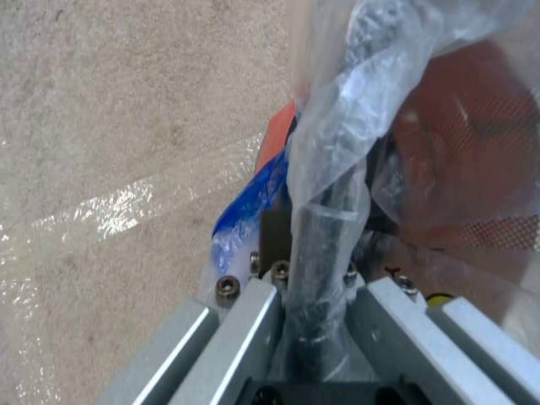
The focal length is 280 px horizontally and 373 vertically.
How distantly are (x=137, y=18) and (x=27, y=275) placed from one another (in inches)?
11.07

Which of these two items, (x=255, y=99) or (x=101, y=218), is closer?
(x=101, y=218)

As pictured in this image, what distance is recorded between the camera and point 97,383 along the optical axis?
1.071 ft

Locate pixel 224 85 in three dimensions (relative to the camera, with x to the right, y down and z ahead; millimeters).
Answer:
(-66, -121, 387)

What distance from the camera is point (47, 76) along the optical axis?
0.346m

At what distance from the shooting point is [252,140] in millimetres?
390

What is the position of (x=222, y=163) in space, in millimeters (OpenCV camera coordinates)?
(-67, -37, 378)

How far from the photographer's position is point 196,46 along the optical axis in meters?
0.385

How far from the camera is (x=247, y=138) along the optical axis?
38.8cm

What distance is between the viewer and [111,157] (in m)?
0.352

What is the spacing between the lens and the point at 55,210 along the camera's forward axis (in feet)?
1.097

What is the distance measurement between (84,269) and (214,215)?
0.166m

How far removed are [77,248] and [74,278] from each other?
0.088 feet

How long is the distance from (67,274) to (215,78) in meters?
0.267

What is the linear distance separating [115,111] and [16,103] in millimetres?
113

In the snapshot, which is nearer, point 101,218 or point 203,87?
point 101,218

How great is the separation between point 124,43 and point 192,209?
19.3cm

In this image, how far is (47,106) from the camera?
343 mm

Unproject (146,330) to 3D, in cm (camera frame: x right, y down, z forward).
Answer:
(-15.7, 12.4, 34.2)

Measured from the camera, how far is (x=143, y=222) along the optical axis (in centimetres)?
35.2
